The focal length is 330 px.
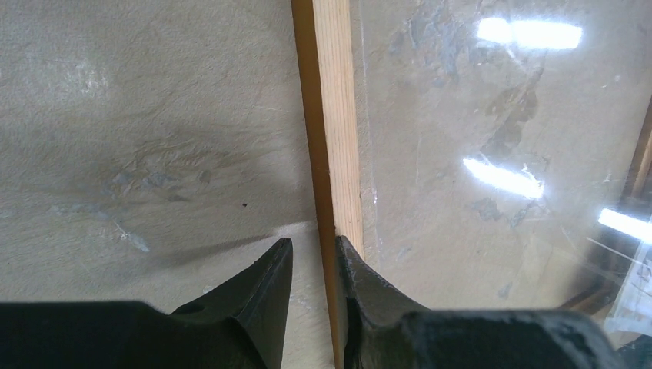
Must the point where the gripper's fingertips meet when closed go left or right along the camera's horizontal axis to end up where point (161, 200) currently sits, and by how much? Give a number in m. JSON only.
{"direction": "left", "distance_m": 0.059}

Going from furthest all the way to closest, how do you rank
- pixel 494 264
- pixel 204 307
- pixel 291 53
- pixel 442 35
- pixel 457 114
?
pixel 494 264, pixel 457 114, pixel 442 35, pixel 291 53, pixel 204 307

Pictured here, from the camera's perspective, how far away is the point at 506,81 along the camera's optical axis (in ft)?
0.64

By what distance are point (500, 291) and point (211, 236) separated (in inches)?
9.43

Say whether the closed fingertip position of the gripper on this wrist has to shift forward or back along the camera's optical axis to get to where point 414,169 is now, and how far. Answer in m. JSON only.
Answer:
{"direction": "forward", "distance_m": 0.036}

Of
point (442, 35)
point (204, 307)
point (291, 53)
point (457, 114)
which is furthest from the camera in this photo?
point (457, 114)

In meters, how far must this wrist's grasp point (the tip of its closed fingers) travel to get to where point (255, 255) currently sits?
0.03

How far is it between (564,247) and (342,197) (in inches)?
10.09

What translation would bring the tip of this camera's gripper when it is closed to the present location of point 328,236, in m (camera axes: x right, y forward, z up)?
(0.007, 0.015, 0.001)

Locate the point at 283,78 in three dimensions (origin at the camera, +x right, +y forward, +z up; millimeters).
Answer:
(-19, 135, 45)

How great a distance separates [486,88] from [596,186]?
0.596 feet

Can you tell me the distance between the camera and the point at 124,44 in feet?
0.36

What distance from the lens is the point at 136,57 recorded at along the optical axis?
0.364 ft

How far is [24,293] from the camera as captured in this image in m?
0.12

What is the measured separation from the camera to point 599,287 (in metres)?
0.36

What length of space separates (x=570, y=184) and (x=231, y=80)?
0.894ft

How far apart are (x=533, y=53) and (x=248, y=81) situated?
0.17 m

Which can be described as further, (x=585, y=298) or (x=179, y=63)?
(x=585, y=298)

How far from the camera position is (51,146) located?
109mm

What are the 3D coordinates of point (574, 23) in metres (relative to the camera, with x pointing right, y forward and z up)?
(0.152, 0.204, 0.102)

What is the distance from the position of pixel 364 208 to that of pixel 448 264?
9.2 centimetres

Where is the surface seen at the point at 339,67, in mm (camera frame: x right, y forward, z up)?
(4, 134, 49)

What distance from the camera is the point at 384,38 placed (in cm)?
15.0

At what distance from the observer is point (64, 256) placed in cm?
12.1

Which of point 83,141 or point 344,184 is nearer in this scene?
point 83,141

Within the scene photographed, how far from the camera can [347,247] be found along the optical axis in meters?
0.13

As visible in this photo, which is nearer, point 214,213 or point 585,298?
point 214,213
